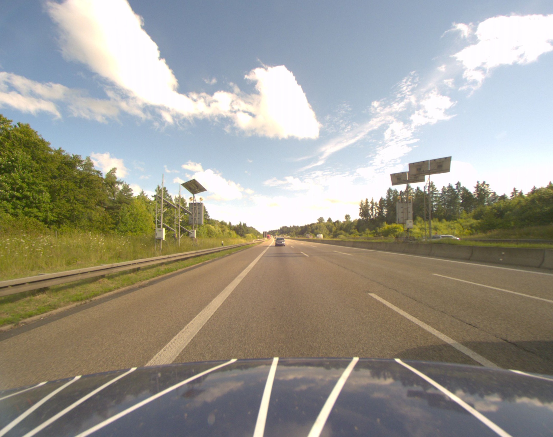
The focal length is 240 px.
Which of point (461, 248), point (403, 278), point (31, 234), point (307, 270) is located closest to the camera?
point (403, 278)

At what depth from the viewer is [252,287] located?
7.77 metres

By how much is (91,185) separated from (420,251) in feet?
194

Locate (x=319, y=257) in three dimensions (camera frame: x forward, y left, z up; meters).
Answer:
(18.14, -3.37, -3.05)

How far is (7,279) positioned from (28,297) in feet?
14.6

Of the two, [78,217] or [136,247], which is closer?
[136,247]

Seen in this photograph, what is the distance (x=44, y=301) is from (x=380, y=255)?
18338 mm

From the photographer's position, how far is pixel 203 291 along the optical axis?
24.4ft

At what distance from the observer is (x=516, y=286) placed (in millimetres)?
3425

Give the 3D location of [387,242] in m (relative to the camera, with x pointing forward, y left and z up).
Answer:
(24.00, -11.31, -2.50)

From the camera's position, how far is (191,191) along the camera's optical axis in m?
22.4

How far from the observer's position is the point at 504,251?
12.6ft

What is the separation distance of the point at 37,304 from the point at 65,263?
5.93 metres

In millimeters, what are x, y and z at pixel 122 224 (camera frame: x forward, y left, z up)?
(54636, 35555, -1463)

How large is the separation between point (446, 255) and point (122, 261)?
19.6m

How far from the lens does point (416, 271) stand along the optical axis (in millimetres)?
10333

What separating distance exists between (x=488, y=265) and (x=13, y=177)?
5032cm

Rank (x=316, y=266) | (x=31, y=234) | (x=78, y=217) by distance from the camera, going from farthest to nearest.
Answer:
(x=78, y=217) > (x=31, y=234) > (x=316, y=266)

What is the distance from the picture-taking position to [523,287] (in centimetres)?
332

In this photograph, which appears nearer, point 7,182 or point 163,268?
point 163,268

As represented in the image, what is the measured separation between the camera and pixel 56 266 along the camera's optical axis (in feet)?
31.7

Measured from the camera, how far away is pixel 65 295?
6.38m

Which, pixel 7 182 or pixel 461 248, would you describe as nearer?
pixel 461 248
